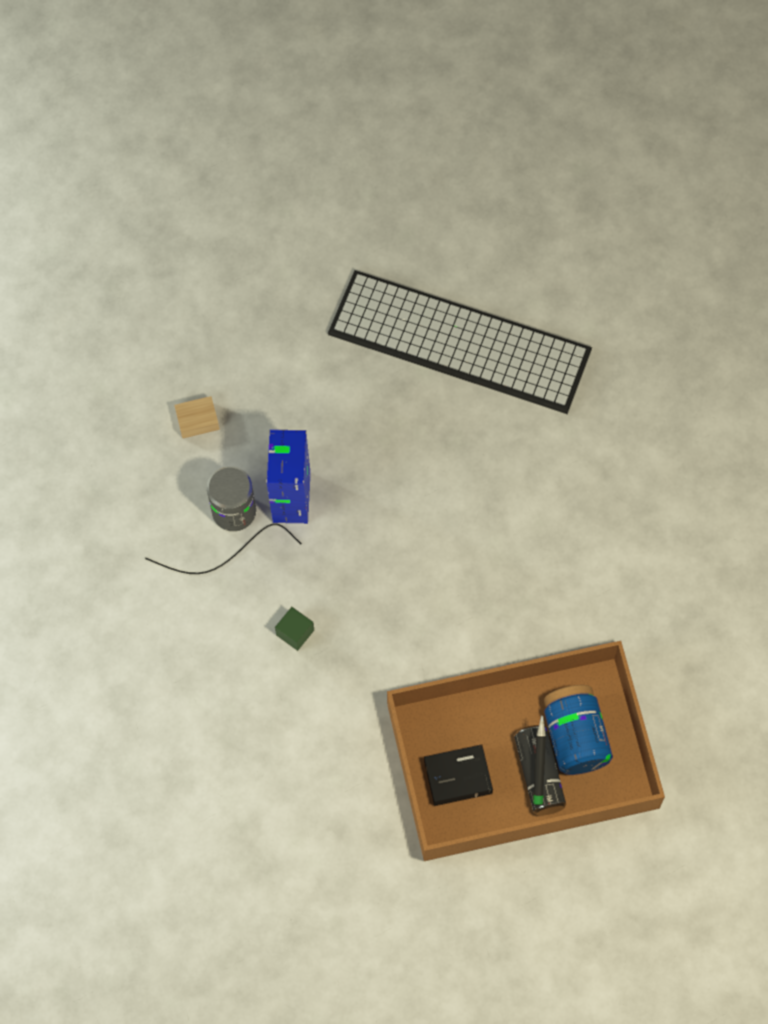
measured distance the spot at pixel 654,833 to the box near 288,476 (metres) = 0.8
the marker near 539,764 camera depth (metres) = 3.3
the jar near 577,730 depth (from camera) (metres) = 3.3
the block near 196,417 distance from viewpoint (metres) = 3.6
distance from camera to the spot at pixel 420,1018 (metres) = 3.2
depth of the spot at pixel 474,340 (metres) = 3.6
